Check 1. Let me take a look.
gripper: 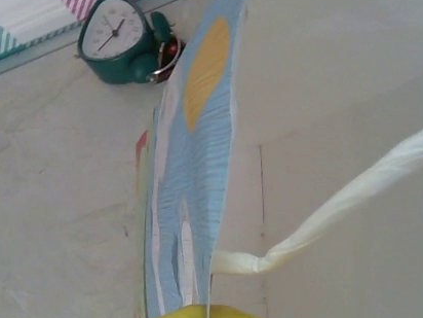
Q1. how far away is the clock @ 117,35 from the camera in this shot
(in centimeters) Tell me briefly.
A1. The scene depth at the clock @ 117,35 is 44.5 centimeters.

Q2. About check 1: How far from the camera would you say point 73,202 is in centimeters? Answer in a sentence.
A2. Judging by eye, point 73,202 is 45.4 centimeters from the camera.

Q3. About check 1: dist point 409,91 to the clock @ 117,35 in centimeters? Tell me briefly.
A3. Straight-line distance, point 409,91 to the clock @ 117,35: 30.2 centimeters.

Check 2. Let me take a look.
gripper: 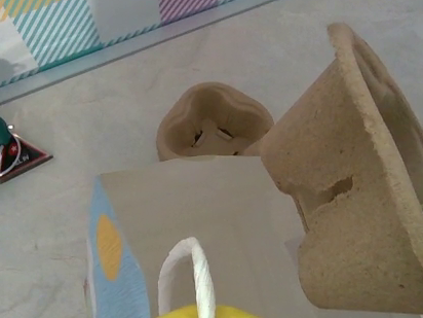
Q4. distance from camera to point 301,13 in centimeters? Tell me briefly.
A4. Point 301,13 sits 56.8 centimeters from the camera.

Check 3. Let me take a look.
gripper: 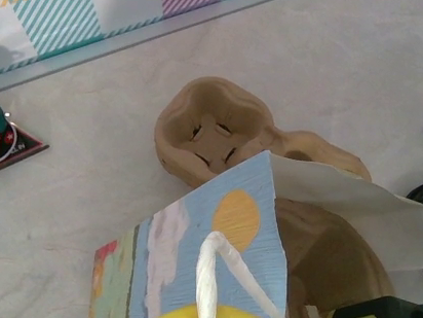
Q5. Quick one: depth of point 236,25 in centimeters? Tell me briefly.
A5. Measured from the camera, point 236,25 is 54.9 centimeters away.

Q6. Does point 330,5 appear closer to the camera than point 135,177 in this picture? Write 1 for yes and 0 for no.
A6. 0

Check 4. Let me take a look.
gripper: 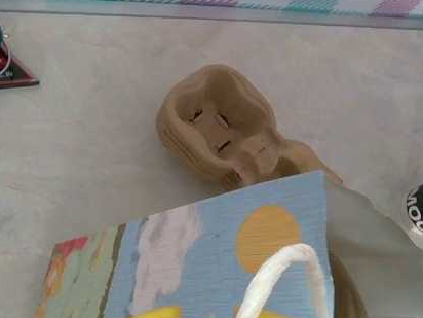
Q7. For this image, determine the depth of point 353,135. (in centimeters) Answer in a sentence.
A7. Judging by eye, point 353,135 is 56.9 centimeters from the camera.

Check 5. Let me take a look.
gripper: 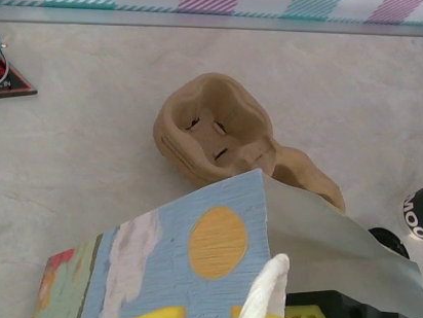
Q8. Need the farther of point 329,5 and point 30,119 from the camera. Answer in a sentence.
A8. Between point 329,5 and point 30,119, the object deeper in the scene is point 329,5.

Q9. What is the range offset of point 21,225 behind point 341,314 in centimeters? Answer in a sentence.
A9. Seen from the camera, point 21,225 lies further off than point 341,314 by about 20.9 centimeters.

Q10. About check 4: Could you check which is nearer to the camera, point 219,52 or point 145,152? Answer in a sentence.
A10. For point 219,52 versus point 145,152, closer to the camera is point 145,152.

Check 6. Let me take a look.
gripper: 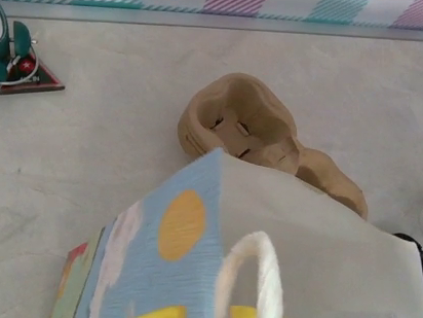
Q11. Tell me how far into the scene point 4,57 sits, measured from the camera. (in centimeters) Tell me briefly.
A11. The camera sees point 4,57 at a depth of 40.5 centimeters.

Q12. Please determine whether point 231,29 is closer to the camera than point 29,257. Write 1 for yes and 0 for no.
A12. 0

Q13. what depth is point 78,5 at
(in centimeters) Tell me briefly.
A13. The distance between the lens and point 78,5 is 51.7 centimeters.

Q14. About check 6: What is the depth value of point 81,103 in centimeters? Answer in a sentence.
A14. The estimated depth of point 81,103 from the camera is 44.7 centimeters.

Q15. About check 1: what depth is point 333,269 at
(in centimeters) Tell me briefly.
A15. The z-distance from the camera to point 333,269 is 36.3 centimeters.

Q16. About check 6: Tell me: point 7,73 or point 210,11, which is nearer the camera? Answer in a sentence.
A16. When point 7,73 and point 210,11 are compared by distance to the camera, the closer is point 7,73.

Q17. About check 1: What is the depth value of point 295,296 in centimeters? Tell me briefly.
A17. Point 295,296 lies at roughly 36.0 centimeters from the camera.

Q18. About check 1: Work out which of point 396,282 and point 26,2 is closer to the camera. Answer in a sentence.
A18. Checking point 396,282 against point 26,2, the one with less depth is point 396,282.

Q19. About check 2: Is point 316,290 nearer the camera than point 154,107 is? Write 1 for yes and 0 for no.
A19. 1

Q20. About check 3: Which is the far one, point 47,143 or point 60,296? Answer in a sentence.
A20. Depth comparison of point 47,143 and point 60,296: the farther is point 47,143.

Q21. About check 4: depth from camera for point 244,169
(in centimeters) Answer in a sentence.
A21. The distance from the camera to point 244,169 comes out to 39.5 centimeters.

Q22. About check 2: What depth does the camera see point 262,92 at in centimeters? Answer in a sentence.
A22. The distance from the camera to point 262,92 comes out to 51.5 centimeters.

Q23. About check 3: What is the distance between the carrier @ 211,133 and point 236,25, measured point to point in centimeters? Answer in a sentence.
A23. In the real scene, the carrier @ 211,133 and point 236,25 are separated by 18.9 centimeters, point to point.

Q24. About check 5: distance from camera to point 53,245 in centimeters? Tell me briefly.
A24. The camera sees point 53,245 at a depth of 38.2 centimeters.

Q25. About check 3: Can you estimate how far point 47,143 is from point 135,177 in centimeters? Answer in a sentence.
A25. In the real scene, point 135,177 and point 47,143 are separated by 11.1 centimeters, point to point.

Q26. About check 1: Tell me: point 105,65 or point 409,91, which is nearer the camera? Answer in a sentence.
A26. Between point 105,65 and point 409,91, the lens is nearest to point 409,91.

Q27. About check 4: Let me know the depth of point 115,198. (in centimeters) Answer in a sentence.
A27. From where the picture was taken, point 115,198 is about 41.7 centimeters away.

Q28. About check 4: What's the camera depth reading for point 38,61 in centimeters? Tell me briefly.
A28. Point 38,61 appears at a camera distance of 44.6 centimeters.

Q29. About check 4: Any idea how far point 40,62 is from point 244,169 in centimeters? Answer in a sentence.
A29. Point 244,169 lies at a distance from point 40,62 of about 25.6 centimeters.

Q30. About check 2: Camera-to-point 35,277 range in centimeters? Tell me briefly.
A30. Point 35,277 sits 41.7 centimeters from the camera.

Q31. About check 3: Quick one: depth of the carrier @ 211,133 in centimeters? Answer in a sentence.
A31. The z-distance from the camera to the carrier @ 211,133 is 44.1 centimeters.

